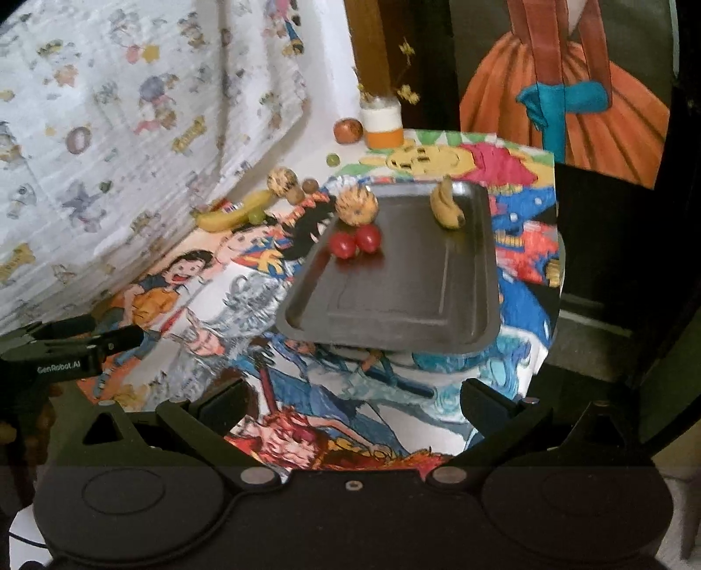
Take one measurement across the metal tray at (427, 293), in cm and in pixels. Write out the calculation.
Actual span ≈ 20.6 cm
Edge pixels: (302, 268), (496, 268)
Span in pixels = 496 - 302 = 194 px
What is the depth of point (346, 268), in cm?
36.8
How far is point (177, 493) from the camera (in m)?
0.044
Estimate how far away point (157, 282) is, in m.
0.410
